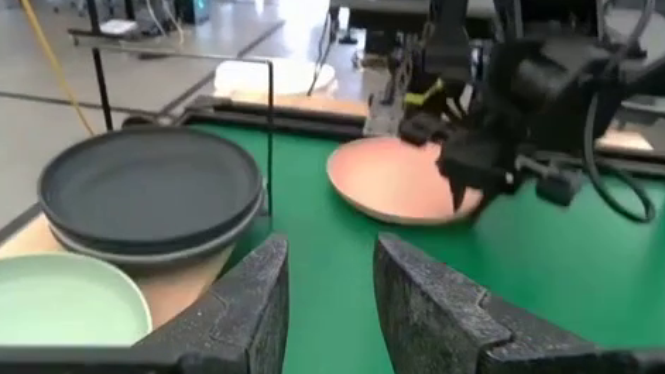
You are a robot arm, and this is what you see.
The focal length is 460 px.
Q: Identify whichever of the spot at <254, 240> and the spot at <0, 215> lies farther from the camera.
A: The spot at <0, 215> is further.
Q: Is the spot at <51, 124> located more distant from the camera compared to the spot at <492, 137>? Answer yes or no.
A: yes
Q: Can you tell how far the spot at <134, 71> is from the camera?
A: Estimated at 3.25 metres.
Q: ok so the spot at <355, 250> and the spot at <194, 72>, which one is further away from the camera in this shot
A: The farther one is the spot at <194, 72>.
